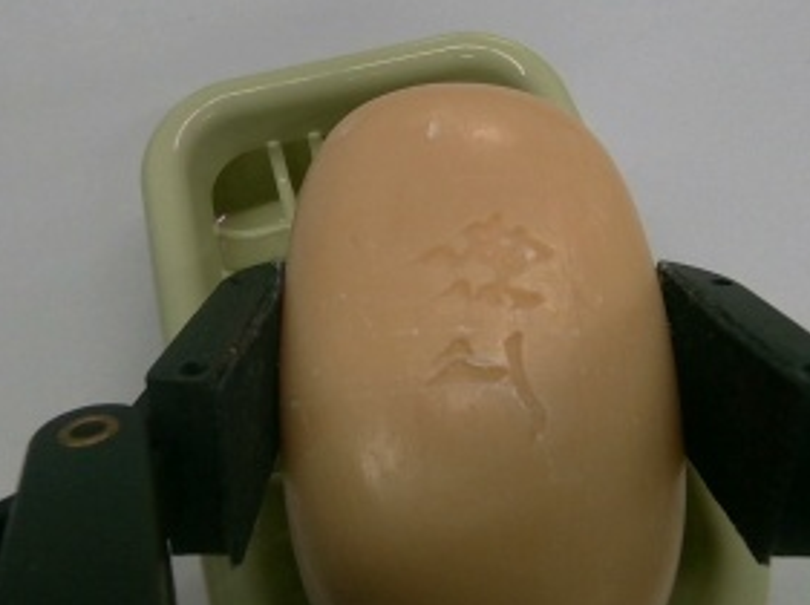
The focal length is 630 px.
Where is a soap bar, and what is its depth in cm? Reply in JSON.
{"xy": [485, 482], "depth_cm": 7.0}
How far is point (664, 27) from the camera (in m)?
0.17
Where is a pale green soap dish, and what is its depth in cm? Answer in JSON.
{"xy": [234, 145], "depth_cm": 12.5}
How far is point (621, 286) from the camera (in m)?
0.08
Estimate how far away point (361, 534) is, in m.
0.07
